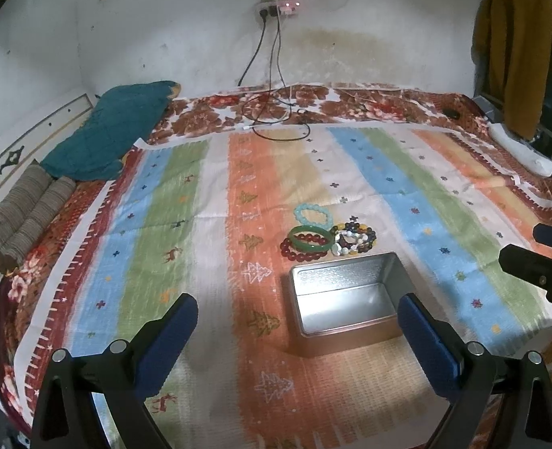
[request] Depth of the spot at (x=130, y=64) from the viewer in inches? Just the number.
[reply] 32.2
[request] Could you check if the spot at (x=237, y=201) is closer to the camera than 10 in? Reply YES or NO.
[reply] NO
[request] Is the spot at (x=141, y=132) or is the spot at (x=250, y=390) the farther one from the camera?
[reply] spot at (x=141, y=132)
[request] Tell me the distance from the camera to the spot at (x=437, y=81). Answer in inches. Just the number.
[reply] 37.5
